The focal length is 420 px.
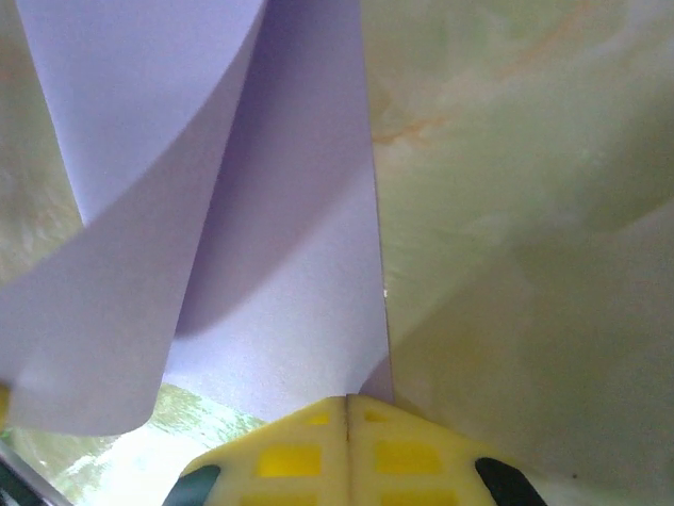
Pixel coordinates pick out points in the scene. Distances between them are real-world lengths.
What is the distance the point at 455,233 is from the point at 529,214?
0.012 meters

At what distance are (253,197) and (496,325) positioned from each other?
0.174 feet

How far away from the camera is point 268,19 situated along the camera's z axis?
0.072 meters

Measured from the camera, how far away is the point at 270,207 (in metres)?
0.085

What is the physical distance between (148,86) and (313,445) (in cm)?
8.4

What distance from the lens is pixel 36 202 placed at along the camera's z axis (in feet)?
0.488

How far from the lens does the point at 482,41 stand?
57mm

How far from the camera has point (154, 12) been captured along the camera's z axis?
8.6 cm

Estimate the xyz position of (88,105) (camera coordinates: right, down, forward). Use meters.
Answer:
(-0.066, -0.039, 0.110)

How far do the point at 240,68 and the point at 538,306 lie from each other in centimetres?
6.7

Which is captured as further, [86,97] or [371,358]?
[86,97]

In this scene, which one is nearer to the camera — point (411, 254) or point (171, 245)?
point (411, 254)

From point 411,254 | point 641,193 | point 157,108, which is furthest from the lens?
point 157,108

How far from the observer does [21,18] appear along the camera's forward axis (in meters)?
0.116

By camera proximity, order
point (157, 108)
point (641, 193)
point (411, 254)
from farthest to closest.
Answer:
point (157, 108)
point (411, 254)
point (641, 193)

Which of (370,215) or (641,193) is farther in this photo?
(370,215)

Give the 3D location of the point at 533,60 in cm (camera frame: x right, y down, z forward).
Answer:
(2.6, -2.6, 5.5)

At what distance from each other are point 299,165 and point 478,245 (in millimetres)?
36

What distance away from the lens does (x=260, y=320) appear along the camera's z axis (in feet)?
0.325

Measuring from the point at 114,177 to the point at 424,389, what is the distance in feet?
0.319

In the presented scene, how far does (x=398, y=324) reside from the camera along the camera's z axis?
80 mm

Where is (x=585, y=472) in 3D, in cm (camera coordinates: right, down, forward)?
(4.2, 3.7, 6.9)

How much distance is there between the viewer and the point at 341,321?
0.087 metres
